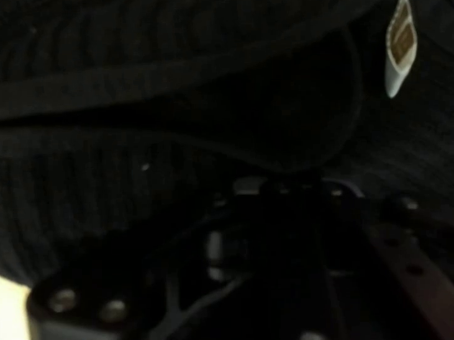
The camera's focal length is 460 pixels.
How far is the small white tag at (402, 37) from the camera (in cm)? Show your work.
True size ~ 1.1 cm
Edge pixels: (385, 37), (417, 38)
Size in the image = sqrt((417 - 385)**2 + (38 - 37)**2) = 32 px
Distance = focal length * true size / size in the image = 460 * 1.1 / 32 = 15.8 cm
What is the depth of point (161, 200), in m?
0.140
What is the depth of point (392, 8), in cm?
15.7
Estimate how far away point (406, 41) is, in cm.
15.4
